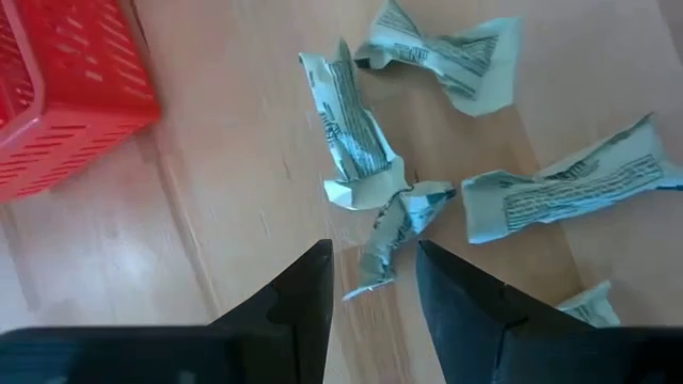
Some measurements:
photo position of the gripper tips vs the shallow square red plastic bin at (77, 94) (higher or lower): lower
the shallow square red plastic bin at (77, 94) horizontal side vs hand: left
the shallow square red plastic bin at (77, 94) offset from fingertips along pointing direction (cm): 1.5
